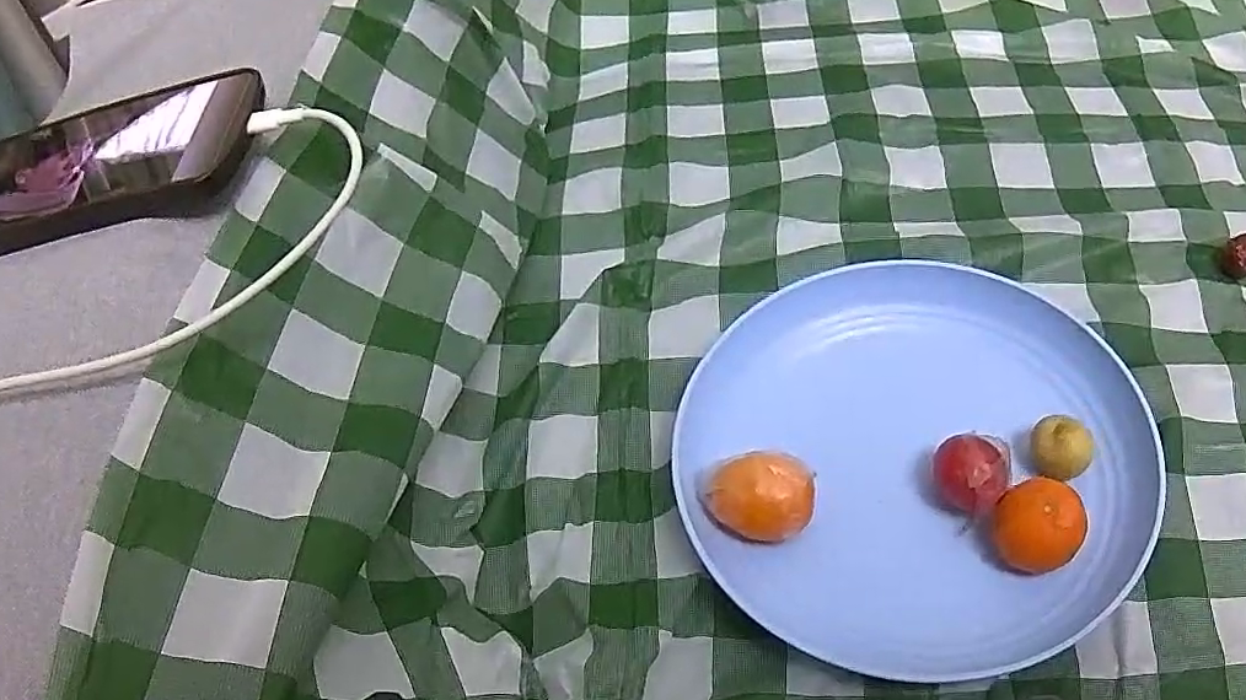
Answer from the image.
Horizontally in the photo, is the path from the phone to the blue plate @ (x=855, y=369) to the right or to the left? Answer: right
the move from the small yellow fruit @ (x=1059, y=441) to the blue plate @ (x=855, y=369) in camera left/right, up/down, forward/back? Use m. Answer: left by 0.079 metres; up by 0.033 metres; forward by 0.044 metres
Direction in the image for moving the blue plate @ (x=855, y=369) to the phone? Answer up or down. Answer: up
